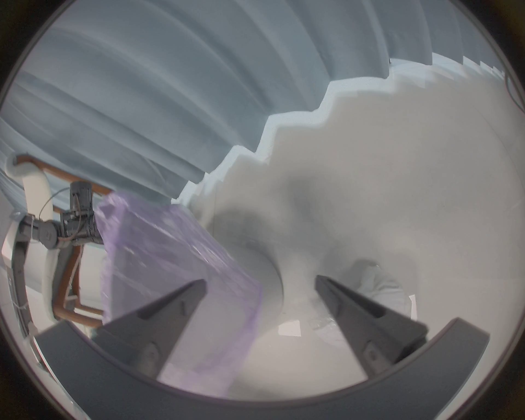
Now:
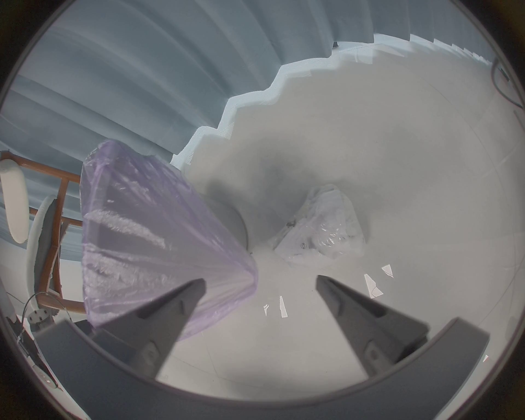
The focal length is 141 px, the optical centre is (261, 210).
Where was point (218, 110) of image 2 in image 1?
[257, 131]
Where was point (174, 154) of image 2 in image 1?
[206, 173]
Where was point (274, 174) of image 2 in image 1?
[322, 225]
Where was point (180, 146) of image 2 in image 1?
[213, 165]
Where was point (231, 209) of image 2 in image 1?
[266, 257]
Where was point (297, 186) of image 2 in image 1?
[348, 248]
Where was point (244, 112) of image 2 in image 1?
[287, 135]
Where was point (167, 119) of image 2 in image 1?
[199, 136]
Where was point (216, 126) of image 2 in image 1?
[254, 150]
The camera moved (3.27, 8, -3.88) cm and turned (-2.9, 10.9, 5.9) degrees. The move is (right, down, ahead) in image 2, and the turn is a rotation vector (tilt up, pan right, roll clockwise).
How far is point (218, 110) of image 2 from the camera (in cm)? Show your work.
Match in image 1: (257, 131)
Lens distortion: too large to triangulate
Depth: about 37.2 cm
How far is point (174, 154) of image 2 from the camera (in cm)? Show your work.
Match in image 1: (206, 173)
Lens distortion: too large to triangulate
Depth: about 46.5 cm
